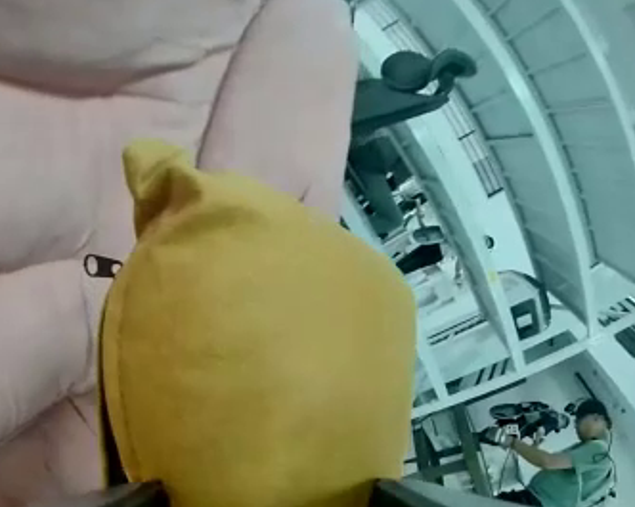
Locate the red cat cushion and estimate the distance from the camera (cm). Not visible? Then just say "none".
none

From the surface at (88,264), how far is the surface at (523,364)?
My estimate is 170.4 cm.

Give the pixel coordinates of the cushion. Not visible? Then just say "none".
(255,393)

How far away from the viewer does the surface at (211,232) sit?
Its depth is about 9.9 cm.

